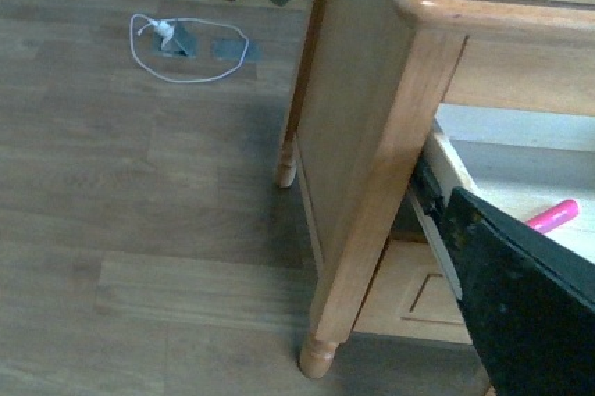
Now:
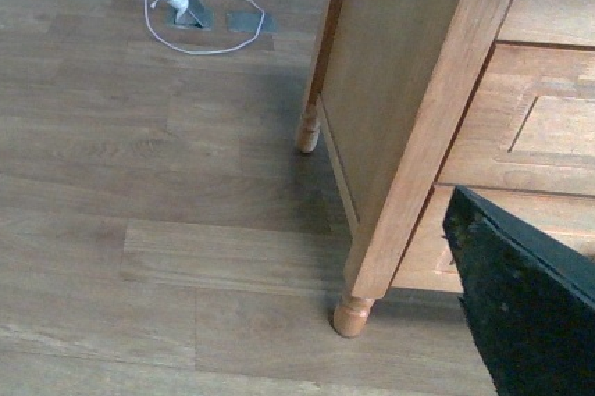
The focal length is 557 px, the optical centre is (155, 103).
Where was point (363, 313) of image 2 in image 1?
[327, 356]
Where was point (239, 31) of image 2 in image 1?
[223, 59]
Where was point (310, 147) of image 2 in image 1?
[287, 183]
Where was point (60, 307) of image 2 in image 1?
[34, 341]
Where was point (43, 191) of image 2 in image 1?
[23, 221]
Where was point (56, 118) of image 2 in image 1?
[39, 147]
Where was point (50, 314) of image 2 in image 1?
[24, 348]
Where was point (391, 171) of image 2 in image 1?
[349, 220]
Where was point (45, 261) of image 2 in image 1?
[21, 294]
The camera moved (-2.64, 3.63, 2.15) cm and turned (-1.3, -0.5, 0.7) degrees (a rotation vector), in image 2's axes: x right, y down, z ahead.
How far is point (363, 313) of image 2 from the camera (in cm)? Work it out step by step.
Same point in image 1: (327, 356)
Lens distortion: small
With the camera's turn undone = (327, 356) rotated by (1.3, 0.5, -0.7) degrees = (334, 339)
Disparity in x = 334 - 363 = -29 px
Pixels from centre = 334 - 155 = 179 px
Depth = (focal length * move right - pixels from centre * move ahead) / disparity = (557 * (-2.64) - 179 * 2.15) / (-29) = (-1470.48 - 384.85) / (-29) = -1855.33 / (-29) = 64.0 cm
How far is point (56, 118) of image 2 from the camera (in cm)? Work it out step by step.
Same point in image 1: (39, 147)
Lens distortion: small
With the camera's turn undone = (39, 147) rotated by (1.3, 0.5, -0.7) degrees = (45, 136)
Disparity in y = 136 - 118 = 18 px
Pixels from centre = 136 - 103 = 33 px
Depth = (focal length * move down - pixels from centre * move ahead) / disparity = (557 * 3.63 - 33 * 2.15) / 18 = (2021.91 - 70.95) / 18 = 1950.96 / 18 = 108.4 cm
